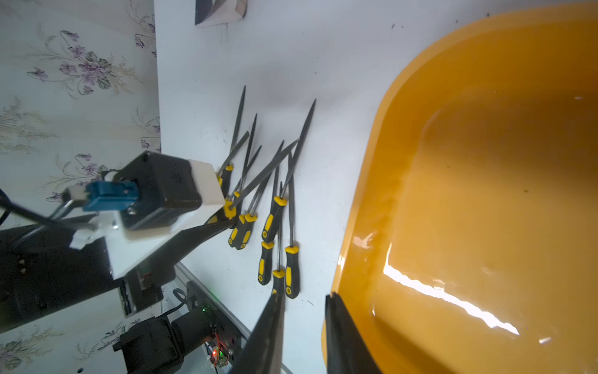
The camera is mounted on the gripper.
Q1. Fingertips: closer than 70 mm to the black-and-yellow handle near column 291, row 277? (Y/N)
A1. N

Q2. How far are the fingers' ends from the shallow yellow plastic tray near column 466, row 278? Tell me briefly.
A2. Looks like 143 mm.

